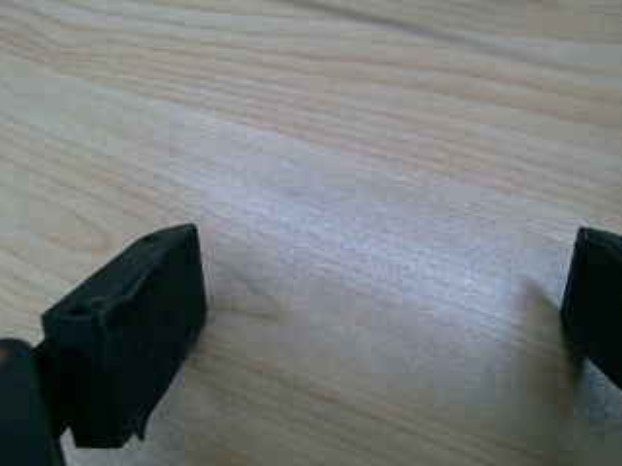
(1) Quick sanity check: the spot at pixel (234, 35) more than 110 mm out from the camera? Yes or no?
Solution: yes
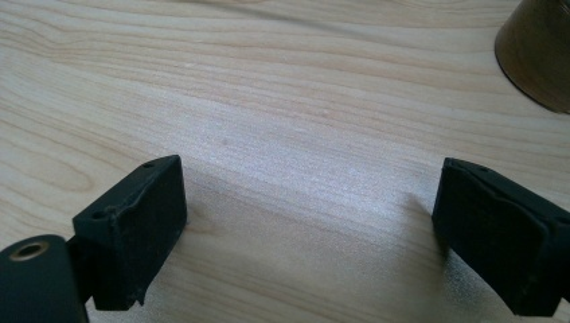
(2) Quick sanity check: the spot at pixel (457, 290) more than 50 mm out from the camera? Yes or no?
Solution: yes
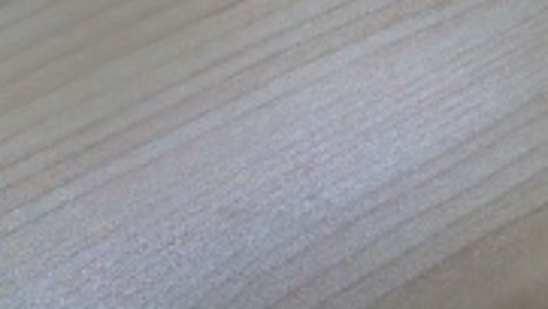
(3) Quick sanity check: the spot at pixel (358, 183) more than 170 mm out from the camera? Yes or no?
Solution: no
